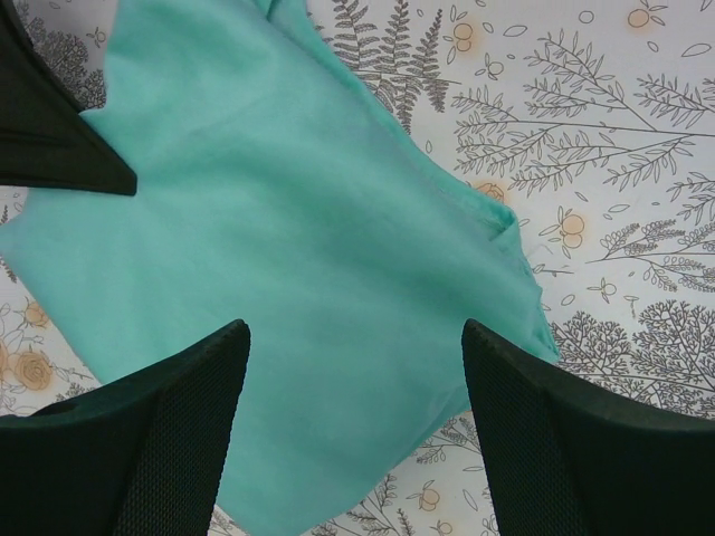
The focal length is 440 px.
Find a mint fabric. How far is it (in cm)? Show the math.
Position in the image: (288, 212)
Opposite edges: (108, 89), (433, 429)
Size in the image = √((433 - 108)² + (429 - 89)²) = 470 px
Actual size ≈ 24.3 cm
Depth = focal length × actual size / size in the image = 440 × 24.3 / 470 = 22.7 cm
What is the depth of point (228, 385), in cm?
12.6
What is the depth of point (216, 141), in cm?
21.4
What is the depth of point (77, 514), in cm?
6.3
